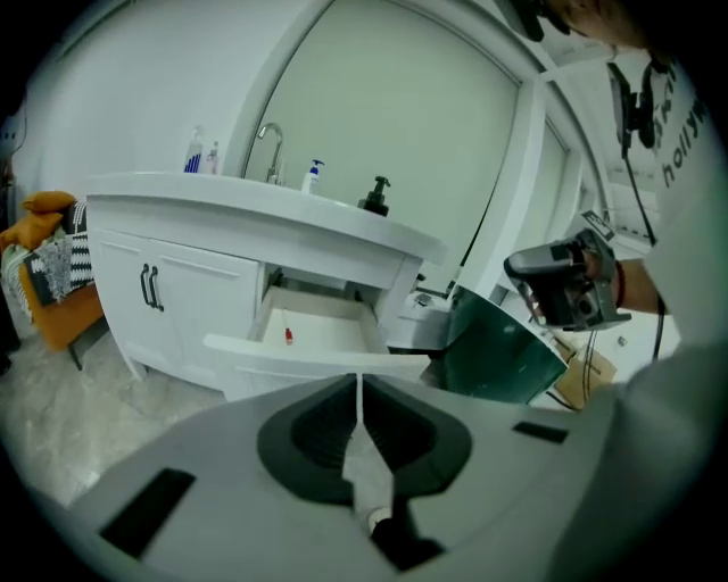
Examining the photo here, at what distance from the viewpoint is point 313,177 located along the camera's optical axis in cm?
54.9

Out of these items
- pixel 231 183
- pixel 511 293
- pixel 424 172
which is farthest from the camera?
pixel 511 293

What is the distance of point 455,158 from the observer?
837mm

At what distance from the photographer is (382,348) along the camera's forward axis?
341 mm

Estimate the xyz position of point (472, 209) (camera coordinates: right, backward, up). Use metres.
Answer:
(0.771, -1.013, 0.571)

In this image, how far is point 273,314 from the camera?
37.8 centimetres

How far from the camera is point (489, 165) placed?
87.9 centimetres

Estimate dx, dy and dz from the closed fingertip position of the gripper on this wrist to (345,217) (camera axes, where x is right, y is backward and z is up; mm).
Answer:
(-35, -160, 175)

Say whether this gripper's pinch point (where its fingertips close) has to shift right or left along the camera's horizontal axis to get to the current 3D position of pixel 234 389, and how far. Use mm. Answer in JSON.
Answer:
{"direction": "left", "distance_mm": 177}

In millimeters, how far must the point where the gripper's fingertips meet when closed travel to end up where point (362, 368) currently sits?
98

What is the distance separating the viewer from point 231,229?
269 mm

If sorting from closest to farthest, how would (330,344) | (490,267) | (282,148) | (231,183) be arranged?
(231,183)
(330,344)
(282,148)
(490,267)

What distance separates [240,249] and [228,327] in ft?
0.649

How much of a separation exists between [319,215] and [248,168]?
2.758 ft

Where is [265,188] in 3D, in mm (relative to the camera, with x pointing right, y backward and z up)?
(-150, -225, 162)

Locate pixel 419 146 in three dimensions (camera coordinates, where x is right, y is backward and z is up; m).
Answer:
(0.326, -0.781, 0.830)

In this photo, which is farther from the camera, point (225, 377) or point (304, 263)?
point (304, 263)

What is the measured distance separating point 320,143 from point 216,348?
38.90 inches

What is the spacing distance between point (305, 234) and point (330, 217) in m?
0.069

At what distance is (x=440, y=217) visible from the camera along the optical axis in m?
1.003

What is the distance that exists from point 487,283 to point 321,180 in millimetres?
1247

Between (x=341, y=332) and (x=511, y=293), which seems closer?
(x=341, y=332)

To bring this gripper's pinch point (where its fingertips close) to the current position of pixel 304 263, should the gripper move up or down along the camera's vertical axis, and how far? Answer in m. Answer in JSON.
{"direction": "up", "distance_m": 0.110}

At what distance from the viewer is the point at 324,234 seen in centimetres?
31.4

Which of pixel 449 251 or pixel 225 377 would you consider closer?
pixel 225 377

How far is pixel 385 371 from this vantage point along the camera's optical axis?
0.209 metres
